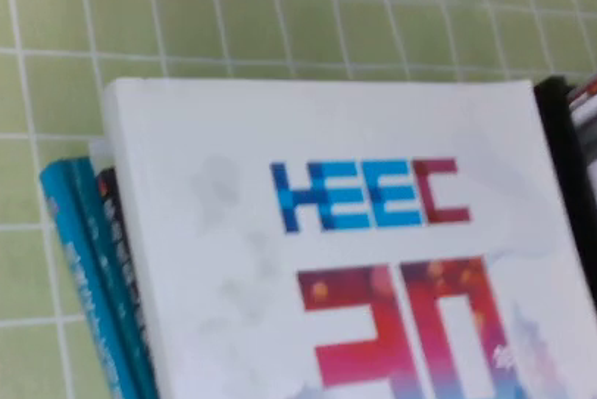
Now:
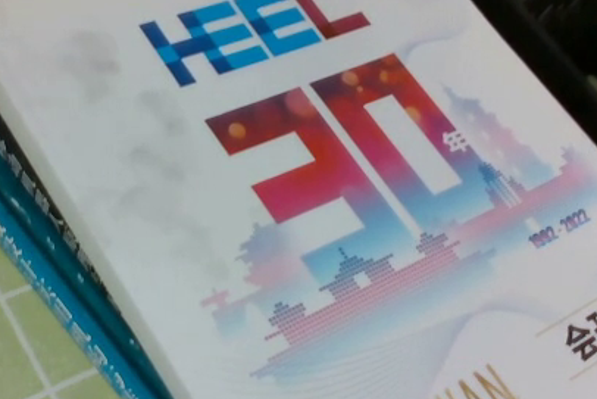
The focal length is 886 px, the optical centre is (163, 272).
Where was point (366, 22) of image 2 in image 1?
[468, 218]
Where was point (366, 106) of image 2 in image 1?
[440, 300]
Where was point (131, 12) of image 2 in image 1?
[267, 148]
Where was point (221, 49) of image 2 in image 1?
[333, 207]
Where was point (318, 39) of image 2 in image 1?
[420, 222]
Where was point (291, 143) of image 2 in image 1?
[362, 315]
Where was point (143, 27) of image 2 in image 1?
[273, 166]
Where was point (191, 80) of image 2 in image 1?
[297, 229]
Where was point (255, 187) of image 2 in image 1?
[317, 348]
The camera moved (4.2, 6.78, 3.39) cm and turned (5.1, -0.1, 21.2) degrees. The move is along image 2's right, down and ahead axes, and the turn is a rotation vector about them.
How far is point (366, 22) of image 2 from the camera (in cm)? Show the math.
In image 1: (468, 218)
Lens distortion: small
Without the rotation = (468, 218) rotated by (-5.1, 0.1, -21.2) degrees = (442, 189)
Parallax in y = 189 - 22 = 167 px
Pixels from centre = 189 - 272 = -83 px
Depth = (focal length × move down - pixels from centre × move ahead) / parallax = (886 × 6.78 - (-83) × 3.39) / 167 = (6007.08 - (-281.37)) / 167 = 6288.45 / 167 = 37.7 cm
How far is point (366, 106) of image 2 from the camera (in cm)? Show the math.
In image 1: (440, 300)
Lens distortion: small
Without the rotation = (440, 300) rotated by (-5.1, 0.1, -21.2) degrees = (448, 275)
Parallax in y = 275 - 106 = 169 px
Pixels from centre = 275 - 272 = 3 px
Depth = (focal length × move down - pixels from centre × move ahead) / parallax = (886 × 6.78 - 3 × 3.39) / 169 = (6007.08 - 10.17) / 169 = 5996.91 / 169 = 35.5 cm
